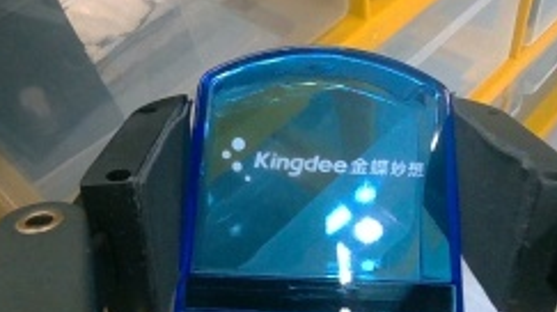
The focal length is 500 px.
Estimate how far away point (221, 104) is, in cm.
10.2
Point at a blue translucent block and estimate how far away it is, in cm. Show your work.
Position in the image: (319, 285)
Opposite edges: (186, 208), (456, 215)
Span in the image = sqrt((456 - 186)**2 + (215 - 208)**2) = 270 px
Real span ~ 5.3 cm
Distance = focal length * real span / span in the image = 500 * 5.3 / 270 = 9.8 cm
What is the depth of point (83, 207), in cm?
8.0
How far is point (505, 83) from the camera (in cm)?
26.8
